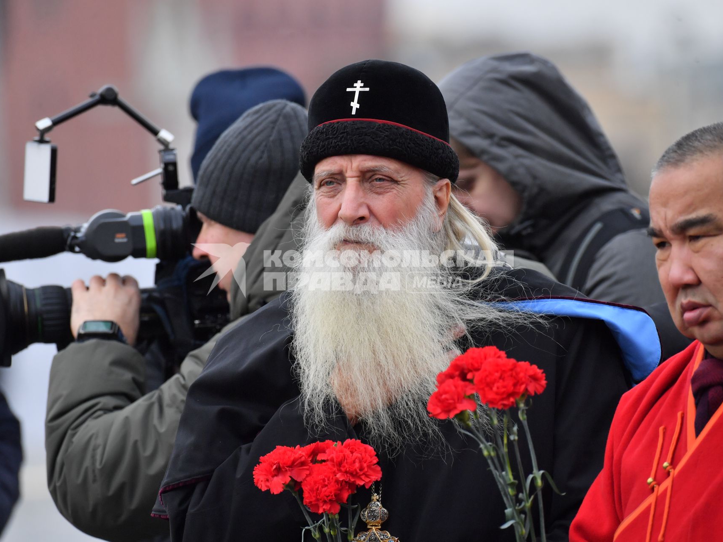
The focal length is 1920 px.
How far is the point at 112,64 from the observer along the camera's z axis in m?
39.3

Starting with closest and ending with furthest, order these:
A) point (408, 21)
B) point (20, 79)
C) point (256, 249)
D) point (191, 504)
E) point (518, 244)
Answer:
point (191, 504) < point (256, 249) < point (518, 244) < point (20, 79) < point (408, 21)

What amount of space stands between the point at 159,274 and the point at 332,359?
225cm

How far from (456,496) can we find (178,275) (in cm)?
263

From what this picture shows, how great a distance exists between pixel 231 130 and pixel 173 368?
0.90 metres

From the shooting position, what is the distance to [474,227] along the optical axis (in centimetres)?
549

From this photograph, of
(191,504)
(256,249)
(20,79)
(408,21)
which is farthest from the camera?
(408,21)

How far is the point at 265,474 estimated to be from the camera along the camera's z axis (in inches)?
145

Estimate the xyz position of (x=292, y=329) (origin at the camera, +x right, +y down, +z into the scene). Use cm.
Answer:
(-19, 16, 532)

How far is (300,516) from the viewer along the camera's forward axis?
177 inches

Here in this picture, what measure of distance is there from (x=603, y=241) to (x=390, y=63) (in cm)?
174

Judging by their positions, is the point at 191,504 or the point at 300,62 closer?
the point at 191,504

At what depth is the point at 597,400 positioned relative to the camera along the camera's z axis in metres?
4.69

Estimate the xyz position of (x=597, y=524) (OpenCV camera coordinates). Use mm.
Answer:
(468, 503, 3815)

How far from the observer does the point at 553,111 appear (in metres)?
7.84

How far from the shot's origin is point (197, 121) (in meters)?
8.96

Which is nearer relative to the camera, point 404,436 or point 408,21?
point 404,436

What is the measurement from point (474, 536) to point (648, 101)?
3590 cm

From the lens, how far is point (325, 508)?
140 inches

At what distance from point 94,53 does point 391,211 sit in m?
35.0

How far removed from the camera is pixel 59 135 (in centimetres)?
3741

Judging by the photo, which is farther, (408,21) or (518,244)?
(408,21)

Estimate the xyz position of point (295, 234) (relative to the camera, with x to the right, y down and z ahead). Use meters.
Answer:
(-0.20, -0.11, 5.96)
